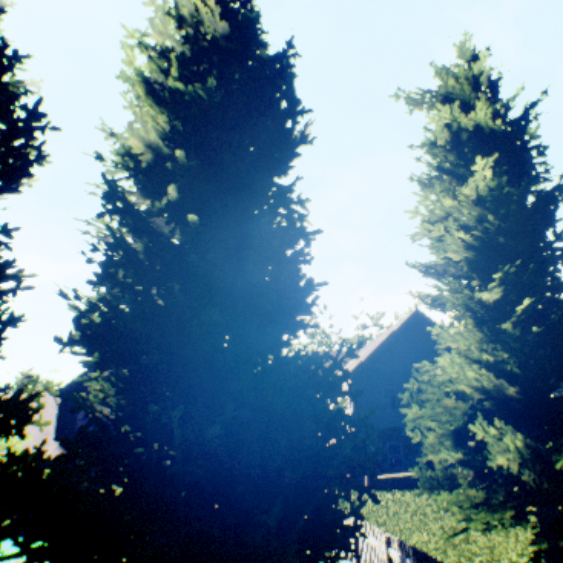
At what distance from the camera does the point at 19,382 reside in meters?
61.6

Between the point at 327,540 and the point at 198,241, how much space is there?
4.38 meters

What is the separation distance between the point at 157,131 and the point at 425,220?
5942mm

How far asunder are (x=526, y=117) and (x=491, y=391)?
22.1 feet

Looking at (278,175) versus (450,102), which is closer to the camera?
(278,175)

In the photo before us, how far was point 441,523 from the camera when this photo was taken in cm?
1630

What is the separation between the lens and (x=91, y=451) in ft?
18.4

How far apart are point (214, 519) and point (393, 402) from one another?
31595mm

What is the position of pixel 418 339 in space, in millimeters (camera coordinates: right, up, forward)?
(9700, -4103, 34083)

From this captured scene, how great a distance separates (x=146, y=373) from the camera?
22.9 feet

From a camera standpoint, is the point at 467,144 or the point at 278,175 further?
the point at 467,144

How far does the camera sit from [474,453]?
9.98m

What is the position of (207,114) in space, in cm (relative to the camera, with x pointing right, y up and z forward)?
(-113, 262, 773)

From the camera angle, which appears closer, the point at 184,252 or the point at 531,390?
the point at 184,252

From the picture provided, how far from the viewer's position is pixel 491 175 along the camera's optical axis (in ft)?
36.3

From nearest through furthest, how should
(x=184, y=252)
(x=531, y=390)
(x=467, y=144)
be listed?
(x=184, y=252) < (x=531, y=390) < (x=467, y=144)

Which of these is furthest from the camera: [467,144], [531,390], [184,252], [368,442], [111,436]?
[467,144]

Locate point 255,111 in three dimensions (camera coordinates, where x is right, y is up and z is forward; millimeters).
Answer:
(-418, 2844, 8149)

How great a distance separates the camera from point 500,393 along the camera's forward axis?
9.08 meters

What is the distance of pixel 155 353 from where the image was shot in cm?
699

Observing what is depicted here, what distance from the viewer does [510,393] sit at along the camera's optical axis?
8984mm

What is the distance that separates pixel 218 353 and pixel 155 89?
4738mm

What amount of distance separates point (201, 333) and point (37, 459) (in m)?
3.10
